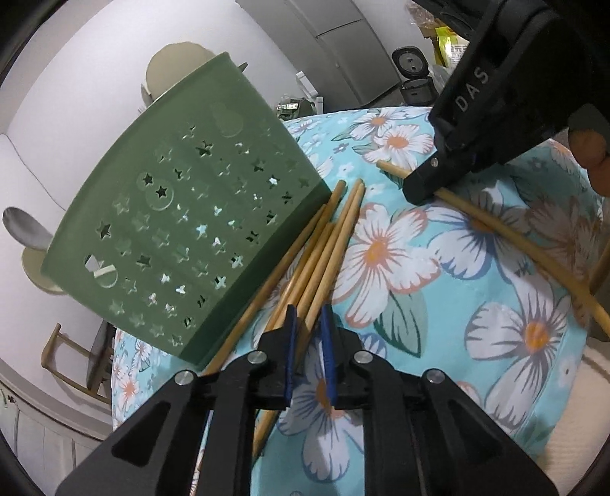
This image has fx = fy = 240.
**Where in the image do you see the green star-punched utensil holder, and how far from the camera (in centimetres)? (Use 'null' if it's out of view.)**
(179, 214), 11.9 cm

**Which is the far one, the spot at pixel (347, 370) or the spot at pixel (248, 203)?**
The spot at pixel (248, 203) is the farther one.

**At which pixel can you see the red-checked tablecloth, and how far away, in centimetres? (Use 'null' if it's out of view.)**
null

